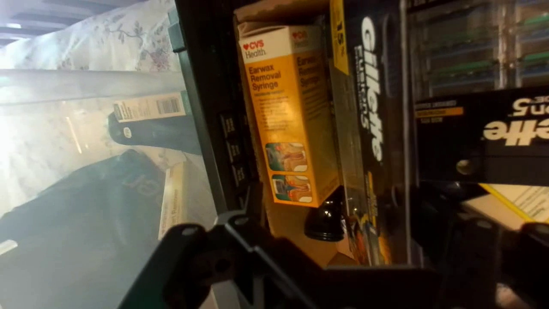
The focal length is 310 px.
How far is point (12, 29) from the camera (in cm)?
49.2
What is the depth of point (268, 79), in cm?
22.1
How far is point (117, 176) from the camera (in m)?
0.456
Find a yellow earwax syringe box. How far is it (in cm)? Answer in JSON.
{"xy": [281, 47], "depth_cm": 20.7}
